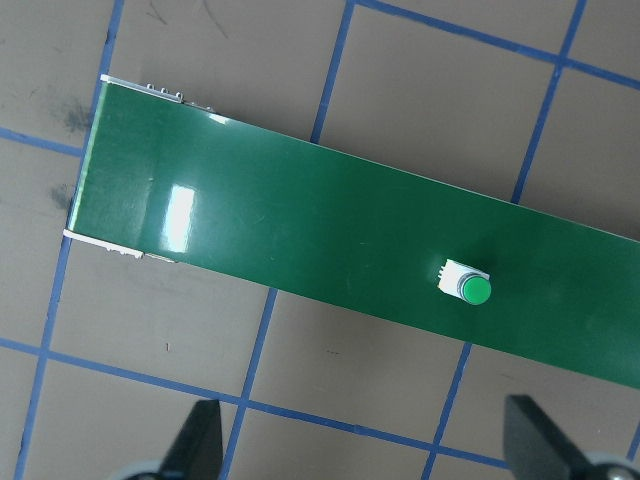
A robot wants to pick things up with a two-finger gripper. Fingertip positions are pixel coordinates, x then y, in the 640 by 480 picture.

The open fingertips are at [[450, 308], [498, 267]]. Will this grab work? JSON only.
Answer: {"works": true}

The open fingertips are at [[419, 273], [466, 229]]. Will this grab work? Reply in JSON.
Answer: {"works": false, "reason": "misses"}

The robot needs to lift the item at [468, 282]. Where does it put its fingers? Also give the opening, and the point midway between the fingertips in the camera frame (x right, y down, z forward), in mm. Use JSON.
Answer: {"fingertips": [[449, 302], [481, 257]], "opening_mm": 53, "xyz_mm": [134, 41, 443]}

